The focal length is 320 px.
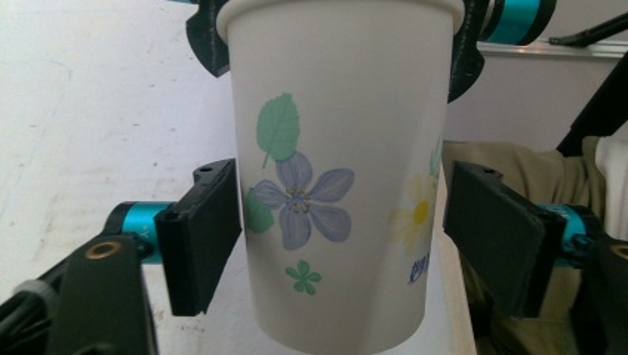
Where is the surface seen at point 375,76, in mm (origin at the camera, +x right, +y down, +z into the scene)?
(14, -23, 72)

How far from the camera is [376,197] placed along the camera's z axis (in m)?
0.08

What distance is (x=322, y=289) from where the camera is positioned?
3.24 inches

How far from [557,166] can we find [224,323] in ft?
1.08

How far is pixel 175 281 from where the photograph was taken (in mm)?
75

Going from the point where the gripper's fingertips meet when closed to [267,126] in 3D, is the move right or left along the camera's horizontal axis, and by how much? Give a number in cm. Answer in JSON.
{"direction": "left", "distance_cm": 2.1}

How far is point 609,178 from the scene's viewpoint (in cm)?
28.3

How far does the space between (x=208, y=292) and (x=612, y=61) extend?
1402 millimetres

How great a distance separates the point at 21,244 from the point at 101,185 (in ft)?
0.20

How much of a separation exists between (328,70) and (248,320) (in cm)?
16.3

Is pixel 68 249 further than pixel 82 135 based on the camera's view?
No

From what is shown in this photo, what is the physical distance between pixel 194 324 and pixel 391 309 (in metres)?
0.14

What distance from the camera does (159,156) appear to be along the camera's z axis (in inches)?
9.57

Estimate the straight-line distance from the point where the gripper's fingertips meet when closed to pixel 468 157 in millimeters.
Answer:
254

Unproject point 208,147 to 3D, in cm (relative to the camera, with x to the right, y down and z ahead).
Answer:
(-8.1, -2.3, 24.4)

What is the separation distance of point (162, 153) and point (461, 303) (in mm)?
229

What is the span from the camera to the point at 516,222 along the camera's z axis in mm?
75

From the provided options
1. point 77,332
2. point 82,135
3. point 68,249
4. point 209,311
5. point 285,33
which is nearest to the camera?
point 77,332

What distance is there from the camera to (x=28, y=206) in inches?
8.99

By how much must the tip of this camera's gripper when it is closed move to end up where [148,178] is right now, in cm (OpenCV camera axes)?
(-13.1, -0.7, 12.1)

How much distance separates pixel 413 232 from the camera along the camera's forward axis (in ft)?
0.27

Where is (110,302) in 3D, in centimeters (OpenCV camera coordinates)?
(-3.3, 2.0, 5.2)

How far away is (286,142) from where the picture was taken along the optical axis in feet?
0.26

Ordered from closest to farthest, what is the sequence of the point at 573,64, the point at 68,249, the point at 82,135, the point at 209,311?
the point at 209,311 < the point at 68,249 < the point at 82,135 < the point at 573,64

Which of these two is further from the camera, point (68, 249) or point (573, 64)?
point (573, 64)

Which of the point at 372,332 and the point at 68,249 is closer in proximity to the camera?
the point at 372,332

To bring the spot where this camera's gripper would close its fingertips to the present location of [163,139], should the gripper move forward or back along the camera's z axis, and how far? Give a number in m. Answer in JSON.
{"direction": "forward", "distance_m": 0.136}
